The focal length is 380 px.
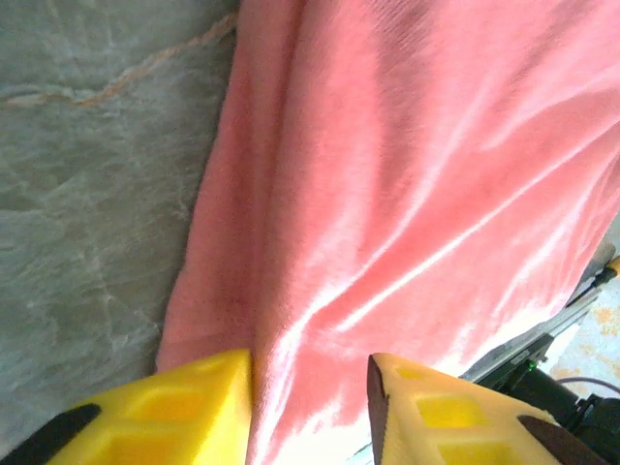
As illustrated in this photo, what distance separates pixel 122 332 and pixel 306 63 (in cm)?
7.7

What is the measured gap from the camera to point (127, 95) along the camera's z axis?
71mm

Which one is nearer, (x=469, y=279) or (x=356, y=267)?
(x=356, y=267)

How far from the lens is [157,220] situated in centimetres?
8.7

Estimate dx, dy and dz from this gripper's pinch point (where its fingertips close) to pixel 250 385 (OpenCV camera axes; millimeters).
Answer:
(-15, 3, 1)

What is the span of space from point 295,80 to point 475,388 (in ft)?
0.219

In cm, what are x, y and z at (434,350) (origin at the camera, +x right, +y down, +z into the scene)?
(5.4, 4.8, 15.7)

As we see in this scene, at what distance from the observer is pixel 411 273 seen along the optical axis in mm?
123

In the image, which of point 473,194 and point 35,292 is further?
point 473,194

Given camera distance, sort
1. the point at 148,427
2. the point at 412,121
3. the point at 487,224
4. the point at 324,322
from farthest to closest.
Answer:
the point at 487,224, the point at 324,322, the point at 412,121, the point at 148,427

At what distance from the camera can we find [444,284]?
0.143m

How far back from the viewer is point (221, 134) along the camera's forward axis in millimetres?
84

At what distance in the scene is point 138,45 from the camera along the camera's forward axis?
0.068m

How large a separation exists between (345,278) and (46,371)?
0.243 ft

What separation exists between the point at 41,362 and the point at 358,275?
0.262 ft

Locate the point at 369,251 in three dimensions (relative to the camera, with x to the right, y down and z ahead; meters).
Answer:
(0.017, 0.005, 0.099)

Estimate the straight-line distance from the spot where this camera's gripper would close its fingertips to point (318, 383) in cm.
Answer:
2.8

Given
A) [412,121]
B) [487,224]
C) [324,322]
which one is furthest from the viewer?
[487,224]

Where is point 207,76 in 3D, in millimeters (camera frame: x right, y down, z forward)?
(-20, -32, 78)

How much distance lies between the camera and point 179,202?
3.47 inches

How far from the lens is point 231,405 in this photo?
0.250 ft

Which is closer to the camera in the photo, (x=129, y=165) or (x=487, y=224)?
(x=129, y=165)

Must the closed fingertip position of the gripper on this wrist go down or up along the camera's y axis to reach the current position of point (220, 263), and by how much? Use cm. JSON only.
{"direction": "up", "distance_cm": 2.7}

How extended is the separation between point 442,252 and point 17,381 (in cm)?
12.1

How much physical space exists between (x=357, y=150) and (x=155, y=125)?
0.042 m

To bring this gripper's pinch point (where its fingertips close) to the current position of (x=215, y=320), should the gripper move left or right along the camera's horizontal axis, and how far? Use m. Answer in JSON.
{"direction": "left", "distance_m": 0.025}

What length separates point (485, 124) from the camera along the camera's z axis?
0.105 metres
